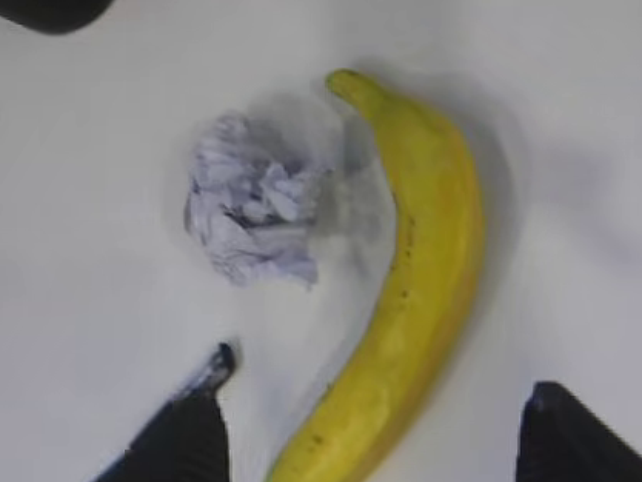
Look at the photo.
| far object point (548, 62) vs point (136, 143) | Point (136, 143). |
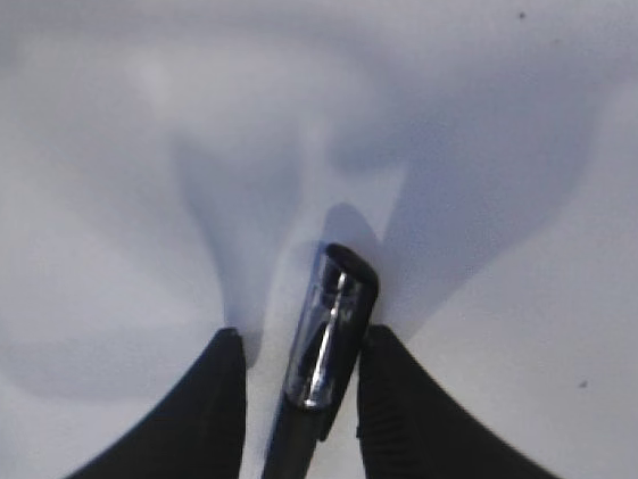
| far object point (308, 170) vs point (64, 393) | Point (64, 393). |
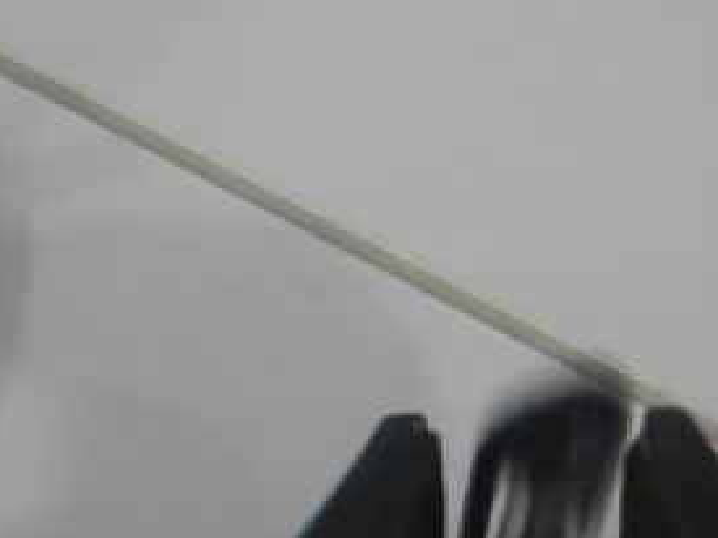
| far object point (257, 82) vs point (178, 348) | Point (257, 82). |
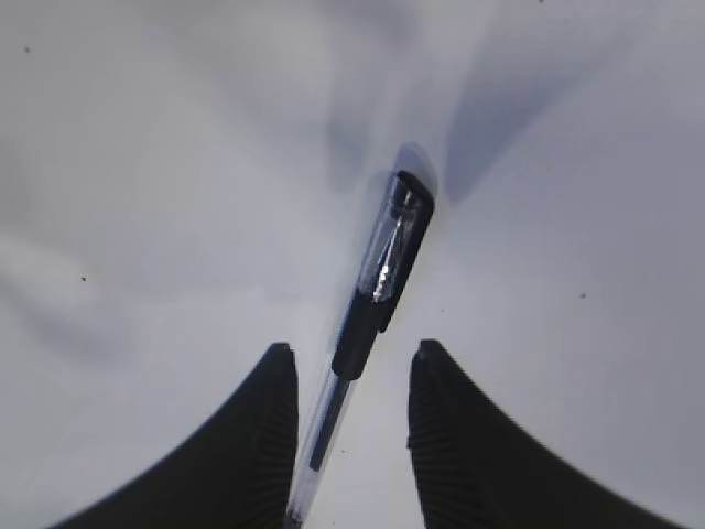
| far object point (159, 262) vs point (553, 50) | Point (159, 262). |
